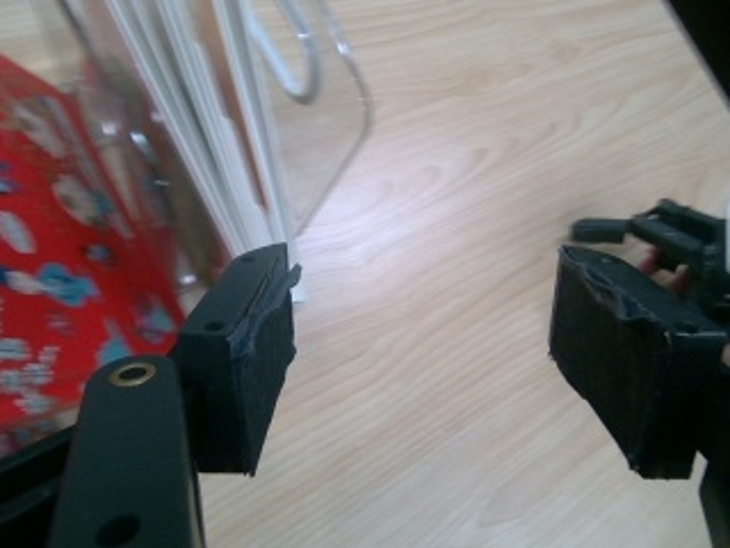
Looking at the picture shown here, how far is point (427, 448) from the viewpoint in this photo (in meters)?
0.308

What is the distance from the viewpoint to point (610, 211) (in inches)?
16.54

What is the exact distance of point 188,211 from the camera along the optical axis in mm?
189

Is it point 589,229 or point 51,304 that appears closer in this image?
point 51,304

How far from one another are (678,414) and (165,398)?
7.2 centimetres

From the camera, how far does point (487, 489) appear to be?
1.030ft

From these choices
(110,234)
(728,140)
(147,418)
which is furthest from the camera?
(728,140)

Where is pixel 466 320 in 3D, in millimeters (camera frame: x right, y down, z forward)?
(71, 32, 343)

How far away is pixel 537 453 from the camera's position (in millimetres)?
333

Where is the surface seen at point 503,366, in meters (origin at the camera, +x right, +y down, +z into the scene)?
(0.096, 0.064, 0.343)

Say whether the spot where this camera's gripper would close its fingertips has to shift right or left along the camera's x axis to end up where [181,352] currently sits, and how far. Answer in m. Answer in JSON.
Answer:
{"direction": "left", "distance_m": 0.039}

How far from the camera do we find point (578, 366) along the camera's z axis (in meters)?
0.093

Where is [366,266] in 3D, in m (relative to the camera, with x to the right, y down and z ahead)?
(0.001, -0.005, 0.329)

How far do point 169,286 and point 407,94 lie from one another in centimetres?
22.7

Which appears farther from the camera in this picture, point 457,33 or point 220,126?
point 457,33

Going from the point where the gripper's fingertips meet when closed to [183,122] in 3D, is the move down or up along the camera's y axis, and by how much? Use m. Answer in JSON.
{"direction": "up", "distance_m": 0.054}

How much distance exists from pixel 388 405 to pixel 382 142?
18.5 cm

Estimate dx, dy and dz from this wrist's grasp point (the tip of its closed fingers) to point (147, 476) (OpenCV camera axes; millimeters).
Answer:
(-35, 19, -59)

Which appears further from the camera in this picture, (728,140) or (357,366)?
(728,140)

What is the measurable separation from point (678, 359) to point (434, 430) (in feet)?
0.852

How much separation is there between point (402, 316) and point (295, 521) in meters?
0.137

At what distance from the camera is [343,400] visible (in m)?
0.299

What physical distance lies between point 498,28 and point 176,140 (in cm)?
36.9

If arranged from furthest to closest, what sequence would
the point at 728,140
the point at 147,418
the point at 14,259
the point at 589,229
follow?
the point at 728,140 > the point at 589,229 > the point at 14,259 > the point at 147,418

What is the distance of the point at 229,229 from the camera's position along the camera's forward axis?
166 mm

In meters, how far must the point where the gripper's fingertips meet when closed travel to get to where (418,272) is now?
0.231

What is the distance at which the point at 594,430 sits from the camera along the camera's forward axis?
1.158 ft
